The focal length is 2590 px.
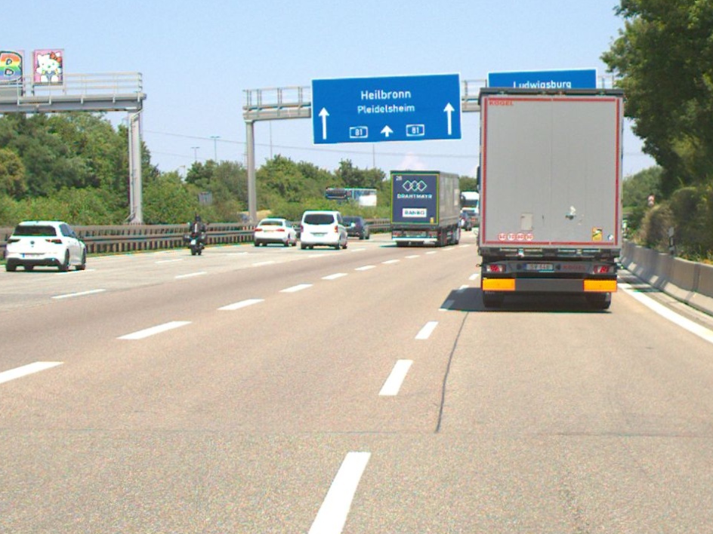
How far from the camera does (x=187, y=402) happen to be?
2271cm

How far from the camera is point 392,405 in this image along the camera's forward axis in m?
22.5

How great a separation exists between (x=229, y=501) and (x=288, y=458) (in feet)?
9.25

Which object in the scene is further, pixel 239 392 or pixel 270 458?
pixel 239 392

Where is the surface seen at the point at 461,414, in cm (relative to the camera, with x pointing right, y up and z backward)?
(89, -124, -2179)

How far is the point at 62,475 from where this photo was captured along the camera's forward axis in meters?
16.1

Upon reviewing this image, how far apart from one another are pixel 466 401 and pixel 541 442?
13.8ft

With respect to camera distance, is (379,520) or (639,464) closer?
(379,520)

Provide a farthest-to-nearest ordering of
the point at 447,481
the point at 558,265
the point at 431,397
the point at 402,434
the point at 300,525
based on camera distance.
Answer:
the point at 558,265 > the point at 431,397 > the point at 402,434 > the point at 447,481 > the point at 300,525

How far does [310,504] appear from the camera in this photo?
14.5 meters

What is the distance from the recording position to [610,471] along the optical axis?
16.7 m

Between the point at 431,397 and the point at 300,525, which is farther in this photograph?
the point at 431,397

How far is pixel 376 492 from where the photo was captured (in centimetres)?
1523

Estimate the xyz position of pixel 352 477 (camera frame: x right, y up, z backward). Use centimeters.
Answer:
(-3, -130, -1614)

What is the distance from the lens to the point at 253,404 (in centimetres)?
2261

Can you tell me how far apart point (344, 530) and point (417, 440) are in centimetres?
560

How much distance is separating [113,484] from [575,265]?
30.0 metres

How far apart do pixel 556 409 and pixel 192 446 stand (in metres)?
4.79

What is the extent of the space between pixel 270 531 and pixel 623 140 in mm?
32322

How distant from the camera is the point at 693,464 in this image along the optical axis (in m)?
17.2

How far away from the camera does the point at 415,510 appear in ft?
46.8

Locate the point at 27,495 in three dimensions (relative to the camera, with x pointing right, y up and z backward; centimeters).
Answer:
(-188, -130, -1483)

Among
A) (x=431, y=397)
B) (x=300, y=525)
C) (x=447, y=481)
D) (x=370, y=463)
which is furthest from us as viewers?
(x=431, y=397)
